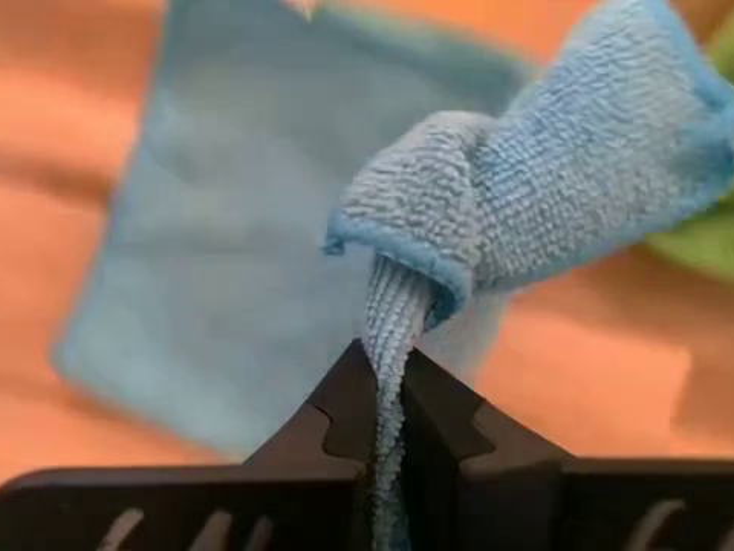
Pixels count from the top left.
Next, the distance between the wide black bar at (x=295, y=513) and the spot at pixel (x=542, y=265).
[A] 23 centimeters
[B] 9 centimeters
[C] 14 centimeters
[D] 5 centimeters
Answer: [B]
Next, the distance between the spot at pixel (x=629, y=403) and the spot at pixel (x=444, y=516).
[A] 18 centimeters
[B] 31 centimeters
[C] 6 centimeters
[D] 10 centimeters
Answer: [A]
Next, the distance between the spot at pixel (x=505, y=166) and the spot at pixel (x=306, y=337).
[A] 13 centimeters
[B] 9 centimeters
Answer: [A]
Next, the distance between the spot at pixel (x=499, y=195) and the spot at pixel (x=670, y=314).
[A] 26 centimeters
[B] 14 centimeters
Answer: [B]
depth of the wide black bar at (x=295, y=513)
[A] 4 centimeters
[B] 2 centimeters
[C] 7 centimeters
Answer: [A]
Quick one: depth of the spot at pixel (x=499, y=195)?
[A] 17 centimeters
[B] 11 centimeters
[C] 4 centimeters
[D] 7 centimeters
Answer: [B]
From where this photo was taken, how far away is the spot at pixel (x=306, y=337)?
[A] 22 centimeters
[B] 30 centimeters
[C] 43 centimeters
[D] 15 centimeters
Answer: [A]
